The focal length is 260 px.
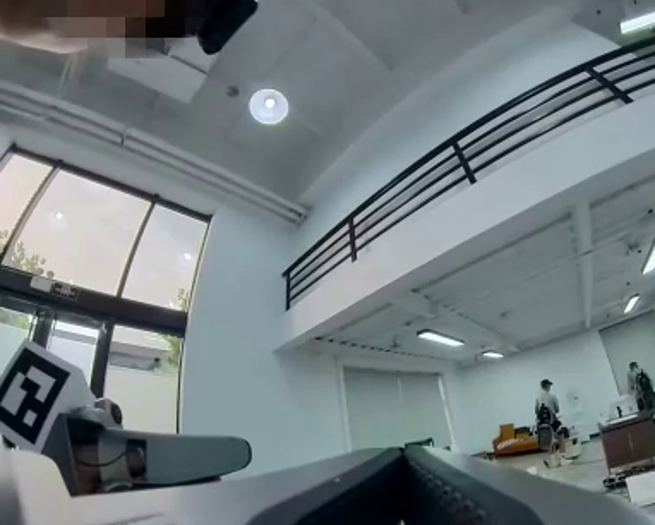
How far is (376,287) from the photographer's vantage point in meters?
2.331

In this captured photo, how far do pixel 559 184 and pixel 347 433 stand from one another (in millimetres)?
4102

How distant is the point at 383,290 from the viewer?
234.3 cm

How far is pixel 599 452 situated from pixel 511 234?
188.35 inches

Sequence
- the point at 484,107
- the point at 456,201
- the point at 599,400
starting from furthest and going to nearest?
1. the point at 599,400
2. the point at 484,107
3. the point at 456,201

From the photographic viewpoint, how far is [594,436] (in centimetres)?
267.5

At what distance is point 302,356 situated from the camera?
3.858 m

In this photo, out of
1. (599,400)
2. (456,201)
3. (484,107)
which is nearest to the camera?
(456,201)

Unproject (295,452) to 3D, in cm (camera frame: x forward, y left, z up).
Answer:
(296.6, 56.7, -247.4)

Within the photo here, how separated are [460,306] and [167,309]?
12.864ft

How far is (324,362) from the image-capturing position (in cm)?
401.3

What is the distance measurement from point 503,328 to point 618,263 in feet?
7.703

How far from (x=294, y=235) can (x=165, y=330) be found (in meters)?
2.664

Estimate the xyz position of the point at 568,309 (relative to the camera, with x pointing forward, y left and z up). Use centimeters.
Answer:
(319.6, -414.3, -63.9)

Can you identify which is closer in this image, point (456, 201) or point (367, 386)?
point (456, 201)

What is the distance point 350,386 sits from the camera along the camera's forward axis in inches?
161.32

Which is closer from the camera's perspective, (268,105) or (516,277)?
(516,277)

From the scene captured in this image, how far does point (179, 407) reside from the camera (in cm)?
273.2

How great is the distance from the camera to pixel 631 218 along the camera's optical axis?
1488 millimetres

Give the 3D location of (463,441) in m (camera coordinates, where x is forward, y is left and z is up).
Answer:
(4.626, -3.115, -4.297)

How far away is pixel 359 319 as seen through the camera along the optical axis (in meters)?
3.426

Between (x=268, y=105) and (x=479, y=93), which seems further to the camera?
(x=268, y=105)

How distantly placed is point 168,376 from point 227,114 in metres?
3.812
